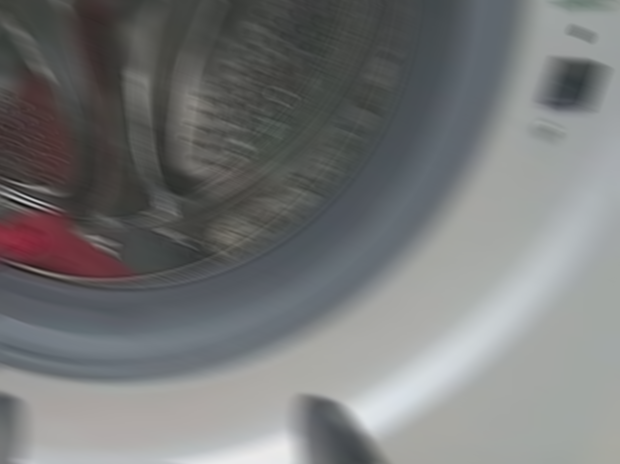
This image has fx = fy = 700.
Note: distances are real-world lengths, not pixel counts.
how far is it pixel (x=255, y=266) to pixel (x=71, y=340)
Pixel (x=255, y=266) and pixel (x=71, y=340) sit about 10.8 cm from each other.
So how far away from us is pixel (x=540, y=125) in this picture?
The z-distance from the camera to pixel (x=540, y=125) is 36.8 cm.
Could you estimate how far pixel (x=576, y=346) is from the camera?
From the look of it, pixel (x=576, y=346) is 43.1 cm from the camera.
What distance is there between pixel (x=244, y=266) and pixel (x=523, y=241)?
The direct distance between pixel (x=244, y=266) and pixel (x=523, y=241) works out to 14.6 cm.
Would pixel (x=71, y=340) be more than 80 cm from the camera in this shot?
No
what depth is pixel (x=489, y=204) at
Pixel (x=489, y=204) is at a depth of 38.4 cm.
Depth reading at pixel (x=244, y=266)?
From the viewpoint of this photo, pixel (x=244, y=266) is 38.0 cm away.
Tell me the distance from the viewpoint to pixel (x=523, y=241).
The estimated depth of pixel (x=523, y=241) from the camera is 39.6 cm.
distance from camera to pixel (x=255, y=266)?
From where the picture was taken, pixel (x=255, y=266) is about 37.8 cm away.
